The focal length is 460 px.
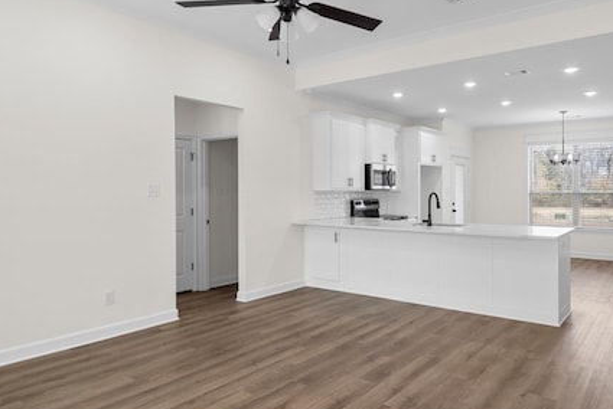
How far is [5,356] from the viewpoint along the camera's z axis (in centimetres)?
381

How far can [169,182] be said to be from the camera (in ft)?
15.9

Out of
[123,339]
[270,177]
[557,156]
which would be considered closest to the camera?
[123,339]

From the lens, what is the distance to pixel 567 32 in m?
3.79

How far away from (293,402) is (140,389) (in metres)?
1.08

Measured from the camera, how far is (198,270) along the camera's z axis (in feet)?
21.0

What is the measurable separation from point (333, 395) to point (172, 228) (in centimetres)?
263

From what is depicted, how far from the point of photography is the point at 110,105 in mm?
4364

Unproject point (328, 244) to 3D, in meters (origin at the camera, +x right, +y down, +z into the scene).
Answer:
(0.31, 0.52, 6.11)

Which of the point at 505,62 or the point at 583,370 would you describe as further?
the point at 505,62

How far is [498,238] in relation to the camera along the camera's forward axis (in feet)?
14.7

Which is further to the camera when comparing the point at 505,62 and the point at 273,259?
the point at 273,259

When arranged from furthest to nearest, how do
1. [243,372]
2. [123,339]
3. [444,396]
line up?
[123,339] > [243,372] > [444,396]

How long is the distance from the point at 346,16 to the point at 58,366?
3354mm

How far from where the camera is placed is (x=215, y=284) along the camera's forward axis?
6.57 m

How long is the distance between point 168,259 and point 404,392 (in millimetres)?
2857

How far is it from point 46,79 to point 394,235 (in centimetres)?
380

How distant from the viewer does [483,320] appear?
4472mm

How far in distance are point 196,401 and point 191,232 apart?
3528 millimetres

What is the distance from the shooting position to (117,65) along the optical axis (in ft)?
14.5

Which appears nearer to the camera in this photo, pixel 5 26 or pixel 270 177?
pixel 5 26

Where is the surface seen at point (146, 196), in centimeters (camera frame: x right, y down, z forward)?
(-154, -9, 465)

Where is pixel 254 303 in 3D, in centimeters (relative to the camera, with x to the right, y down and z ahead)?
(-58, 116, 552)
